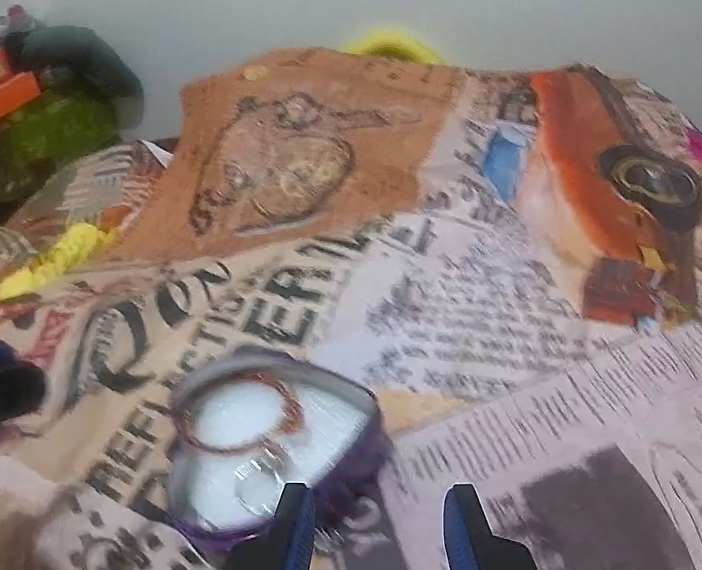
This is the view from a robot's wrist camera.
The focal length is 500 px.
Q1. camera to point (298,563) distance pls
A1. 85 millimeters

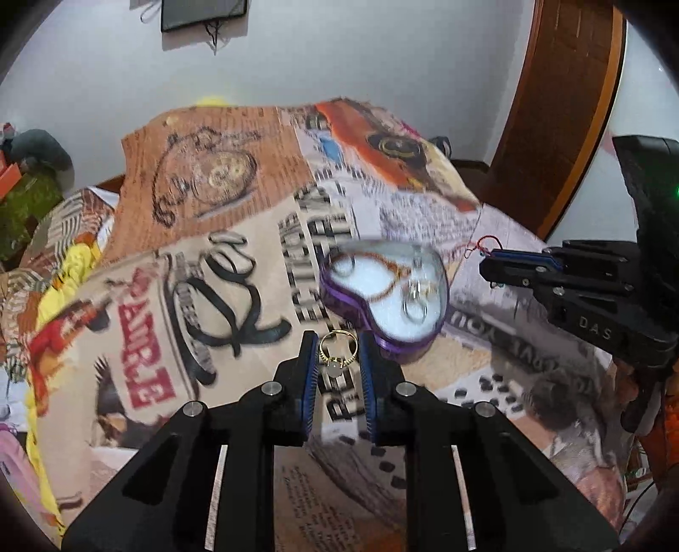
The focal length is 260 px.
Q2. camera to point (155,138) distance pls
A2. 386 millimeters

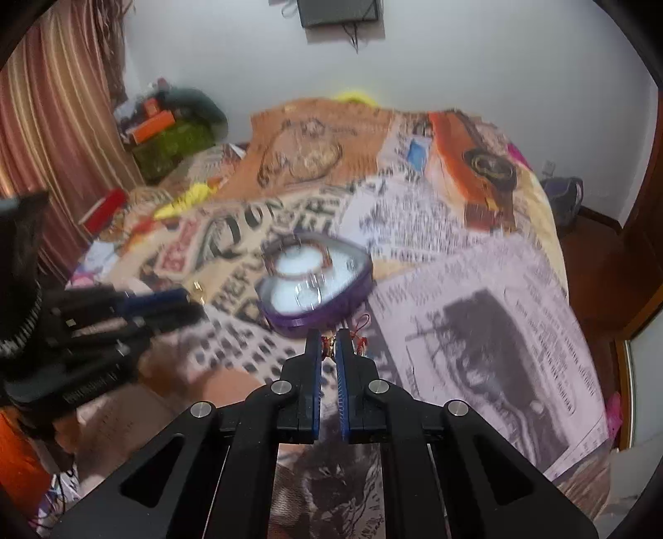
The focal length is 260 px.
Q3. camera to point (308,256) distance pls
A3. 243 millimeters

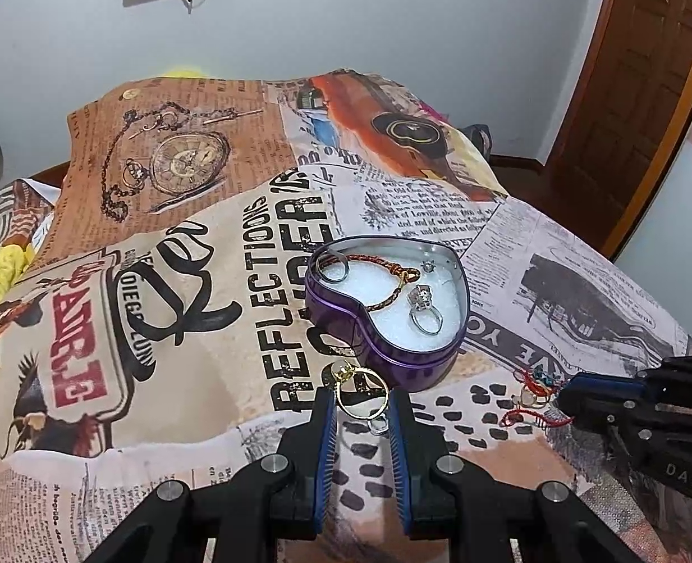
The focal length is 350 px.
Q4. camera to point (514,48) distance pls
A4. 1336 millimeters

